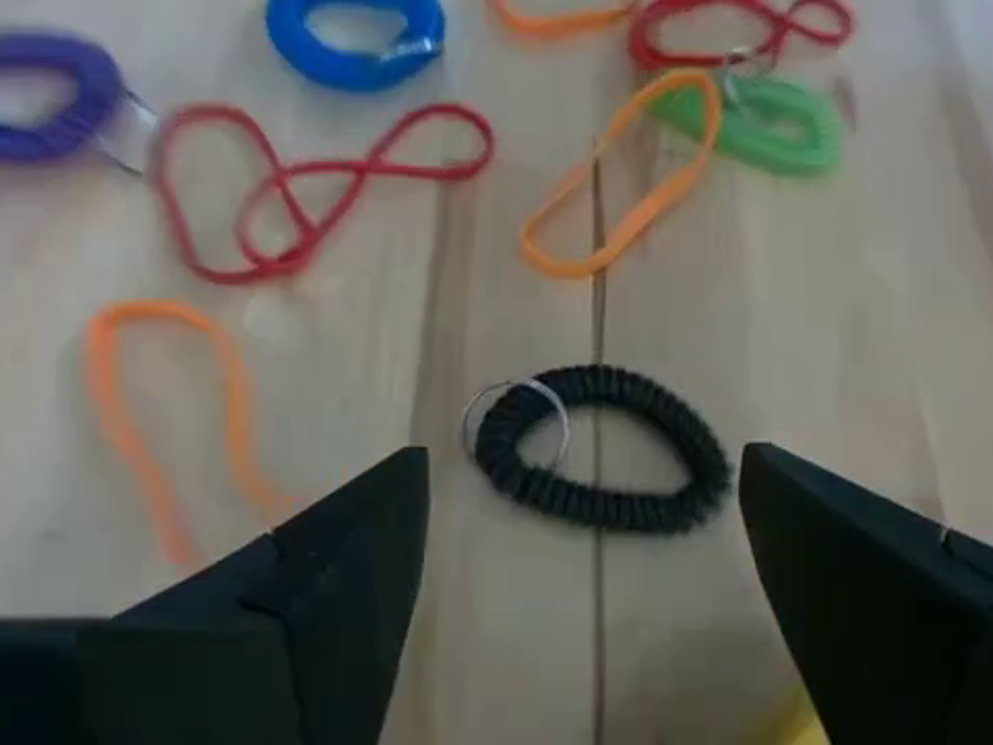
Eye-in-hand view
1. The blue coil at 356,36 closer than 10 cm to the fingertips? Yes or no?
no
2. How far would the fingers have to move in a straight line to touch the purple coil at 9,96? Round it.
It's 19 cm.
3. Could you tell me how far to the left or right the green coil at 778,125 is from the fingers? Round it.
For the green coil at 778,125: 6 cm right.
4. If the hand keeps moving straight where it points, how far until the fingertips are level with the green coil at 778,125? Round it.
The green coil at 778,125 is 13 cm ahead.
